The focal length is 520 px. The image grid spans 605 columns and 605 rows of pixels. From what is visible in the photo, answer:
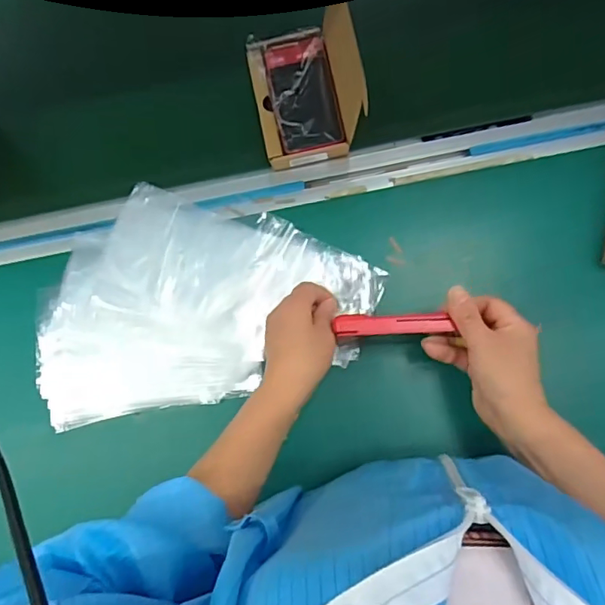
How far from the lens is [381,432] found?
1.656 ft

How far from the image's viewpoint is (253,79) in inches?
21.19

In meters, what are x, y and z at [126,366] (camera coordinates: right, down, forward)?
(-0.174, 0.063, 0.520)

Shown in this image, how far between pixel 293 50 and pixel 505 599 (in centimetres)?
51.3

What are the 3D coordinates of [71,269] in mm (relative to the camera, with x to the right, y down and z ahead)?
(-238, -34, 541)

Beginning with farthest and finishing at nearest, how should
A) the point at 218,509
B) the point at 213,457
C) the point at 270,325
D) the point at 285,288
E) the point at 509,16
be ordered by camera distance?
the point at 509,16 > the point at 285,288 > the point at 270,325 > the point at 213,457 > the point at 218,509

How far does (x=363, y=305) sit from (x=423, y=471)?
20.1cm

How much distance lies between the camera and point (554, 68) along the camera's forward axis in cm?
70.3

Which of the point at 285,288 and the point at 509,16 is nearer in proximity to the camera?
the point at 285,288

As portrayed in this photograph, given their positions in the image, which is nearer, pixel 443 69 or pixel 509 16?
pixel 509 16

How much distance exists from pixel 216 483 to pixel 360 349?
0.652 ft

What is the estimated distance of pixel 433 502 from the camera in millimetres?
276

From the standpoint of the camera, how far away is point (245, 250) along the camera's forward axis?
52.1cm

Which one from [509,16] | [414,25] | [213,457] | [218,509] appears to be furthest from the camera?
[414,25]

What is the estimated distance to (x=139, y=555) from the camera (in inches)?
11.77

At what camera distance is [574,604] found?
174 millimetres

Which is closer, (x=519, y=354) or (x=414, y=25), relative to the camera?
(x=519, y=354)

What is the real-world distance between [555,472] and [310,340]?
0.204m

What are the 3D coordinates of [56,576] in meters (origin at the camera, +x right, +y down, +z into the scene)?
(-0.132, 0.147, 0.282)

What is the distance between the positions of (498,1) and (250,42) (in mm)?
406

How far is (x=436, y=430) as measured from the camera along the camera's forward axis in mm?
494

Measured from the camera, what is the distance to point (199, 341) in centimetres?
51.5

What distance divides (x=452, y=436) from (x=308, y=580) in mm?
308
